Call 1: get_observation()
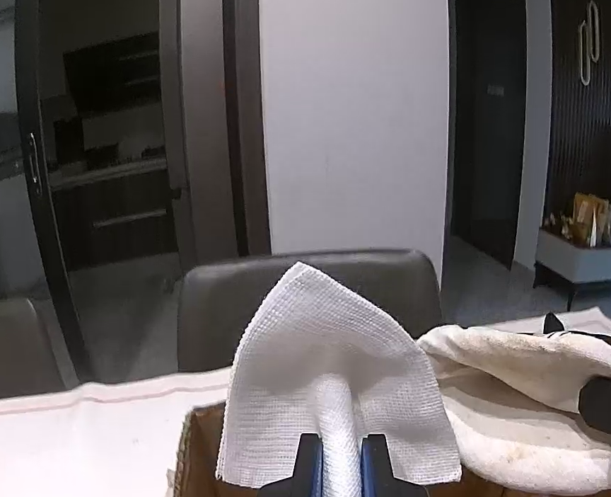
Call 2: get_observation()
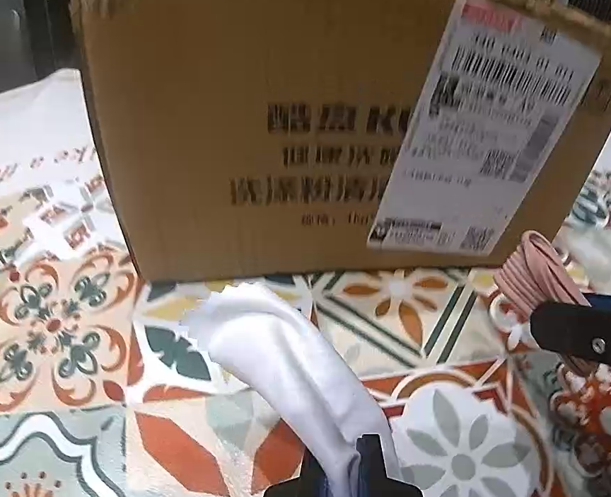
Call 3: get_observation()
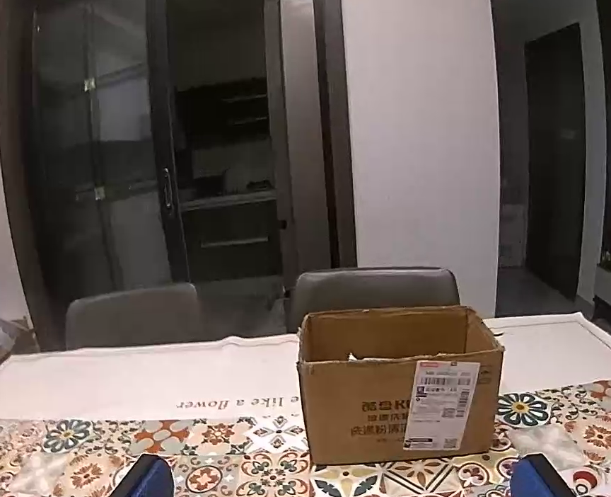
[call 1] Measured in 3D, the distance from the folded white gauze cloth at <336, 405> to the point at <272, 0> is 1.28 metres.
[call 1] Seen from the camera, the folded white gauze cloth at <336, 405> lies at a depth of 0.10 metres.
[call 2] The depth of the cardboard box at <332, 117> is 0.16 metres.
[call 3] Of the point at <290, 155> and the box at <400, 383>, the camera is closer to the box at <400, 383>.
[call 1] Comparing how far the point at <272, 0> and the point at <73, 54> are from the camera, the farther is the point at <73, 54>.
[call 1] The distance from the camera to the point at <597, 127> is 2.19 metres.
